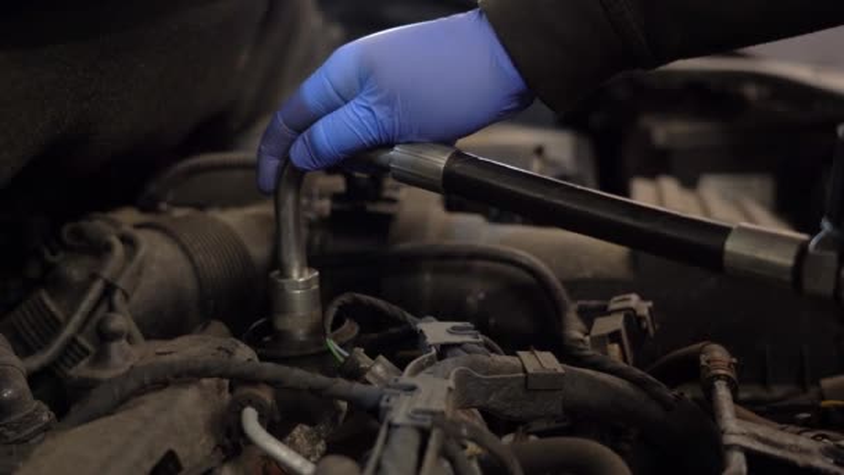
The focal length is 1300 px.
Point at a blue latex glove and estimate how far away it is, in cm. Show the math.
Location: (394, 93)
Edge pixels: (261, 140), (508, 57)
Apparent size = √((508 − 261)² + (140 − 57)²) = 261 px
Physical size ≈ 16.9 cm
Depth = focal length × physical size ÷ apparent size = 1300 × 16.9 ÷ 261 = 84.2 cm
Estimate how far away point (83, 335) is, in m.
0.833
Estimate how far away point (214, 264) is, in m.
0.910
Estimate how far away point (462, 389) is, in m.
0.712
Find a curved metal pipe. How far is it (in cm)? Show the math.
Location: (290, 224)
Edge pixels: (288, 160), (292, 278)
Apparent size = √((292 − 288)² + (278 − 160)²) = 118 px
Physical size ≈ 7.6 cm
Depth = focal length × physical size ÷ apparent size = 1300 × 7.6 ÷ 118 = 83.7 cm
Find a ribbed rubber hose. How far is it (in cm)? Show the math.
Location: (214, 370)
Edge pixels: (72, 409), (381, 389)
Apparent size = √((381 − 72)² + (409 − 389)²) = 310 px
Physical size ≈ 16.7 cm
Depth = focal length × physical size ÷ apparent size = 1300 × 16.7 ÷ 310 = 70.0 cm
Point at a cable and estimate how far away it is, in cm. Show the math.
Location: (551, 290)
Edge pixels: (343, 257), (673, 399)
Apparent size = √((673 − 343)² + (399 − 257)²) = 359 px
Physical size ≈ 23.5 cm
Depth = focal length × physical size ÷ apparent size = 1300 × 23.5 ÷ 359 = 85.1 cm
